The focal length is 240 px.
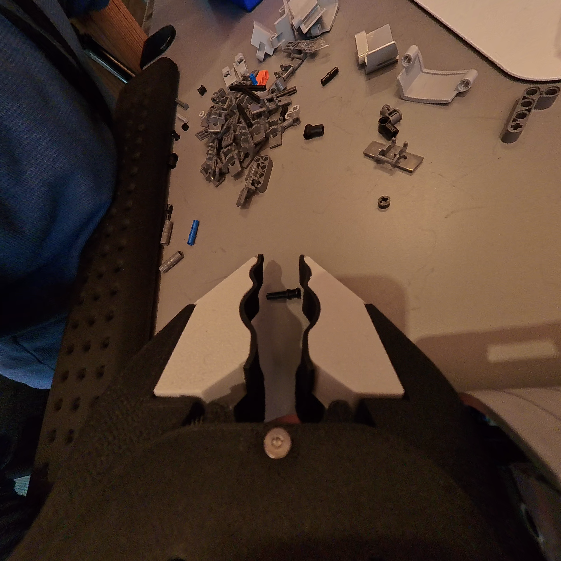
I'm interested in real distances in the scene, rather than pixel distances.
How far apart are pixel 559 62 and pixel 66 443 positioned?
40.1cm

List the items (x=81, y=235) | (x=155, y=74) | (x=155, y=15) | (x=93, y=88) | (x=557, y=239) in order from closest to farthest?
(x=557, y=239), (x=81, y=235), (x=93, y=88), (x=155, y=74), (x=155, y=15)

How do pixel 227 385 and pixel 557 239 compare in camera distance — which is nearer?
pixel 227 385

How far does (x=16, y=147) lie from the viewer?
182mm

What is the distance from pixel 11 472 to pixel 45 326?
0.391m

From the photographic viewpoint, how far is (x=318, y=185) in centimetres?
18.0

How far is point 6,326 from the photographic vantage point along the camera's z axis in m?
0.214

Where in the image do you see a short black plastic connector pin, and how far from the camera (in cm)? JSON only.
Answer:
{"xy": [283, 294], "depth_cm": 15.8}

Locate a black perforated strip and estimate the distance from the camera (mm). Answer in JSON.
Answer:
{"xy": [121, 242], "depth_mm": 219}

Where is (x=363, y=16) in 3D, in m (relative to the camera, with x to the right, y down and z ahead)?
(0.076, -0.241, 0.214)

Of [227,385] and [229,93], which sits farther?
[229,93]

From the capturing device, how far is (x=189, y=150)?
0.847 feet

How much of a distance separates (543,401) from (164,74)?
17.22 inches

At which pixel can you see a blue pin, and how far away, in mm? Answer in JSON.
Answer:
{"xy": [192, 232], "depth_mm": 211}

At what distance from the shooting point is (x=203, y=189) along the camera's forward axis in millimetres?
230

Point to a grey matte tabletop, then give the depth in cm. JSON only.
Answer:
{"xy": [425, 242], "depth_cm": 13.8}

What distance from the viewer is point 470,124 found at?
0.484ft

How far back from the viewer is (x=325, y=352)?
0.244ft

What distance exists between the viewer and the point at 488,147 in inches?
5.50

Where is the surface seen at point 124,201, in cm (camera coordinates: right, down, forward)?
(-15.7, -7.9, 23.8)

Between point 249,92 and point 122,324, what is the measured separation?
0.241 metres
